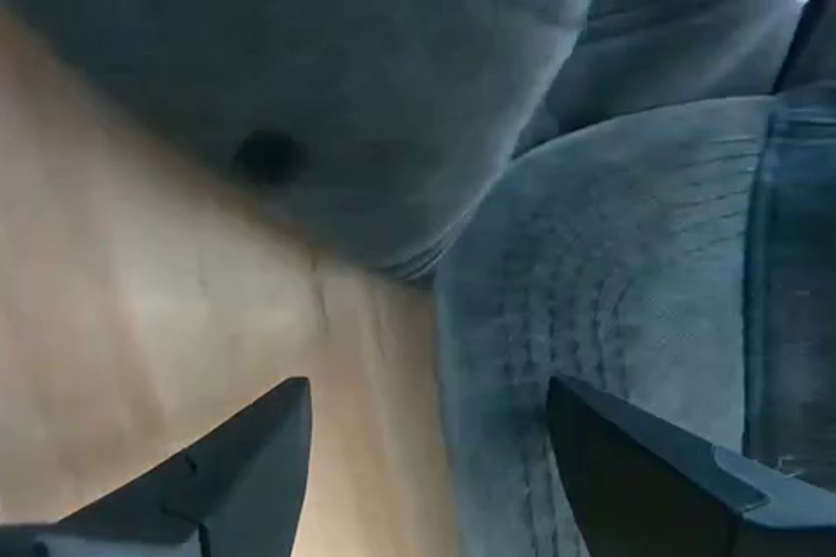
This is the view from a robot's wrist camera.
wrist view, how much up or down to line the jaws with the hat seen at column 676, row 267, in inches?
0.8 inches up

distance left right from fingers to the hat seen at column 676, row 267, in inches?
2.3 inches to the right

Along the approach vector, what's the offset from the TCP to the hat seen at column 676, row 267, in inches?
1.4 inches

